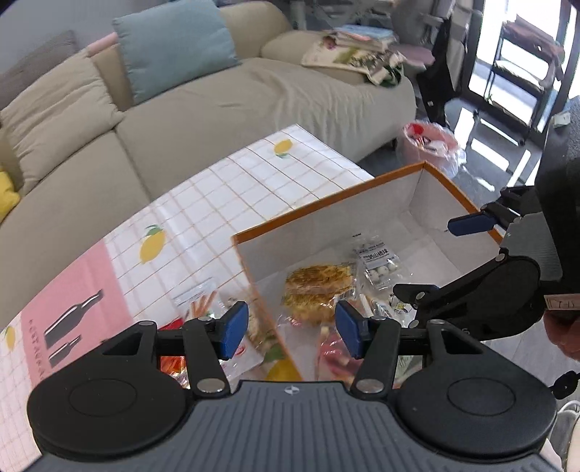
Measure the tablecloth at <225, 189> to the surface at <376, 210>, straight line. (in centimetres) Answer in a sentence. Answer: As the crow flies, the tablecloth at <225, 189> to the surface at <376, 210> is 27.7 cm.
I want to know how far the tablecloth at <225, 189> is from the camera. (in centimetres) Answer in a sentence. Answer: From the viewpoint of this photo, the tablecloth at <225, 189> is 49.0 cm away.
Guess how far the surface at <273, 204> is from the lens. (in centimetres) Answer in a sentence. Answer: Measured from the camera, the surface at <273, 204> is 45.9 cm away.
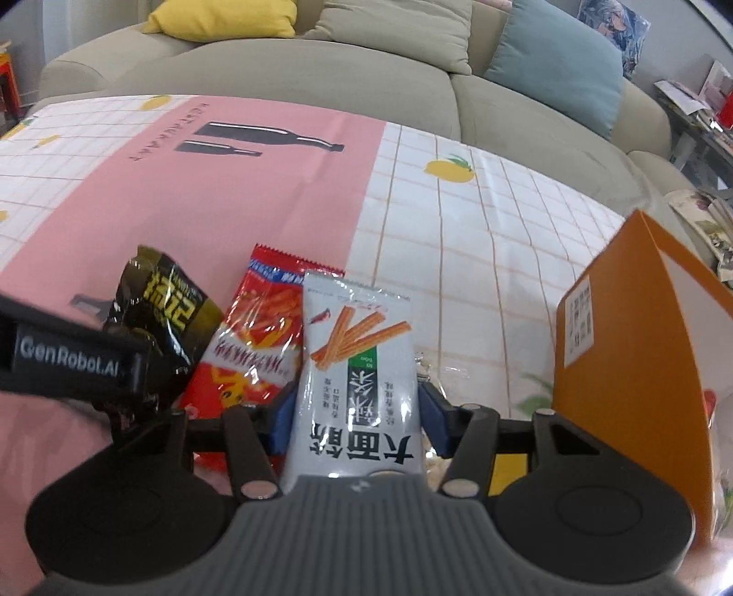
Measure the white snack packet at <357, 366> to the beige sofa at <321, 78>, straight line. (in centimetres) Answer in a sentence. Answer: As the crow flies, the white snack packet at <357, 366> to the beige sofa at <321, 78> is 55.2 cm.
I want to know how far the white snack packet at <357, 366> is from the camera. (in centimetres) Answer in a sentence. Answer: From the viewpoint of this photo, the white snack packet at <357, 366> is 12.9 cm away.
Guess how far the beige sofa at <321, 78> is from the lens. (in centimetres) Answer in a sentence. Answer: Measured from the camera, the beige sofa at <321, 78> is 48.7 cm away.
